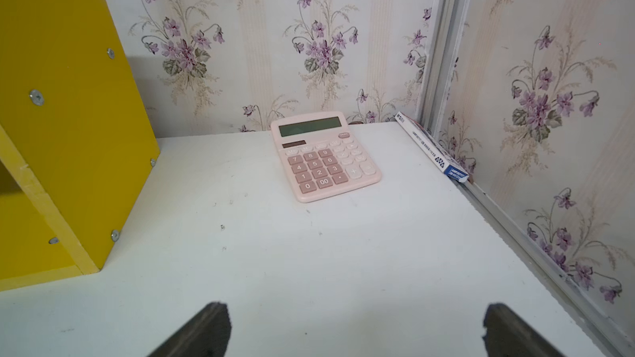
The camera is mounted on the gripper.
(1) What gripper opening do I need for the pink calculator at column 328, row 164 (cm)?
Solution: 11.6
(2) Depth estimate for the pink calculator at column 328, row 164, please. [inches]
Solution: 14.2
